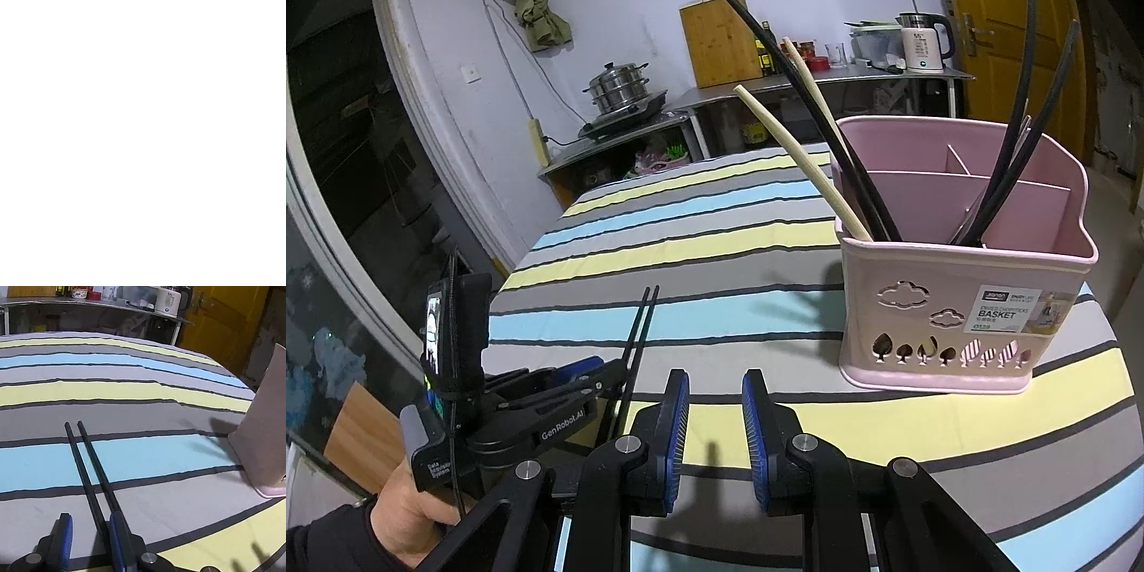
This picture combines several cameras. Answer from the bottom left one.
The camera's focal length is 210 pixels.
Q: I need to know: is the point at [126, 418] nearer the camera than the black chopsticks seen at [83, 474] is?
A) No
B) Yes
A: A
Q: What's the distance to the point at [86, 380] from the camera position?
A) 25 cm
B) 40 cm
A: A
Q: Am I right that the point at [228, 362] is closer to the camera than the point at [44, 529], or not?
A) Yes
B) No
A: B
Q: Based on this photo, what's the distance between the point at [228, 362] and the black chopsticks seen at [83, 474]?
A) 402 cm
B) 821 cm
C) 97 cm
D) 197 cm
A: D
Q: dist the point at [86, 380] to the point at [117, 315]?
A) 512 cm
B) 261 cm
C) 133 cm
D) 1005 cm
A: C
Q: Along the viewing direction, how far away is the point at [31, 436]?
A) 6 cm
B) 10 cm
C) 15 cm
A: C
